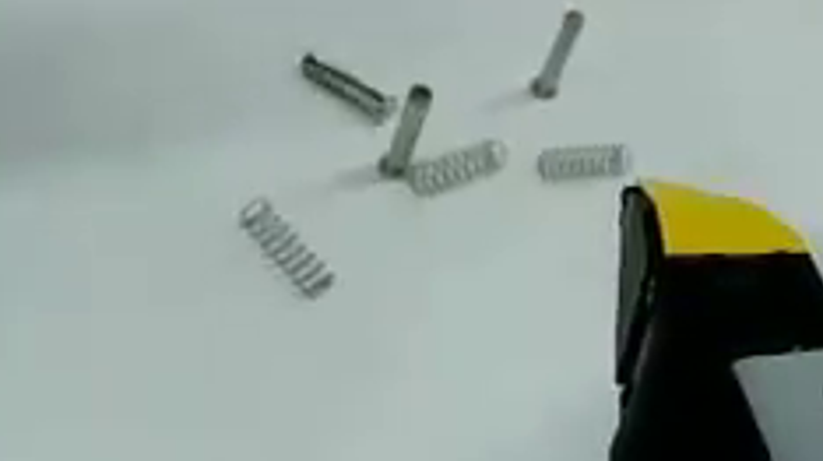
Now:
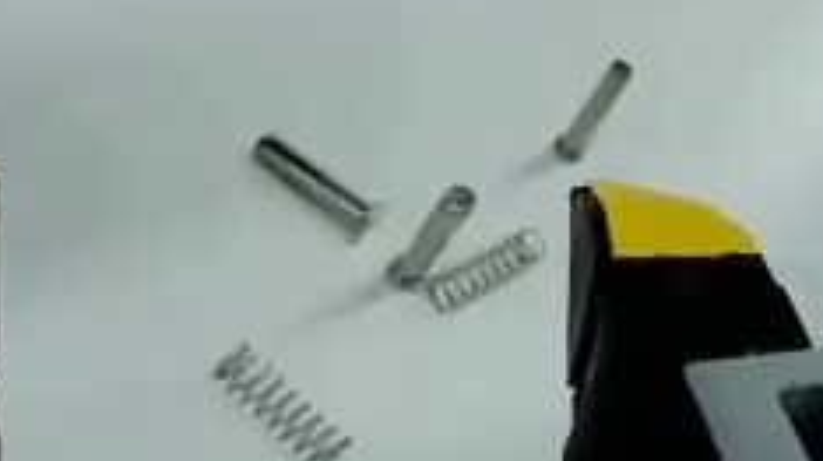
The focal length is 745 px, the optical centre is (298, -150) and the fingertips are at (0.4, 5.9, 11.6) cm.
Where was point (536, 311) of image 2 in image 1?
[503, 212]
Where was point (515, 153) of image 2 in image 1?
[498, 88]
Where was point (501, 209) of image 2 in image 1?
[479, 126]
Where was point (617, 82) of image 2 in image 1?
[573, 28]
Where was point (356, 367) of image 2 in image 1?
[348, 229]
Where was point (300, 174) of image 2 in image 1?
[326, 88]
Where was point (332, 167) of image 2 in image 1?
[351, 86]
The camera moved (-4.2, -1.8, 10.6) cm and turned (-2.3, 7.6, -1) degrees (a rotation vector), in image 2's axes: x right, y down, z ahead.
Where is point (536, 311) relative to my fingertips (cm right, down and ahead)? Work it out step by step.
In image 1: (503, 212)
Lens distortion: too large to triangulate
Depth by eye: about 24.4 cm
Right of the camera: about 9.4 cm
Down from the camera: about 18.3 cm
Offset = (right, down, depth) - fingertips = (9.4, 18.3, 24.4) - (0.4, 5.9, 11.6) = (9.0, 12.4, 12.8) cm
Between the fingers? no
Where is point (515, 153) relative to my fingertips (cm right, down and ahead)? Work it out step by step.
In image 1: (498, 88)
Lens distortion: large, but it mostly cancels out here
Without the rotation = (498, 88) rotated by (2.3, -7.6, 1) degrees = (390, 52)
Shift in x = 390 - 515 = -125 px
Pixels from centre = 390 - 298 = 92 px
Depth = (focal length * move right - pixels from centre * move ahead) / shift = (745 * (-4.2) - 92 * 10.6) / (-125) = (-3129 - 975.2) / (-125) = -4104.2 / (-125) = 32.8 cm
Right of the camera: about 10.5 cm
Down from the camera: about 14.6 cm
Offset = (right, down, depth) - fingertips = (10.5, 14.6, 32.8) - (0.4, 5.9, 11.6) = (10.1, 8.7, 21.2) cm
Between the fingers? no
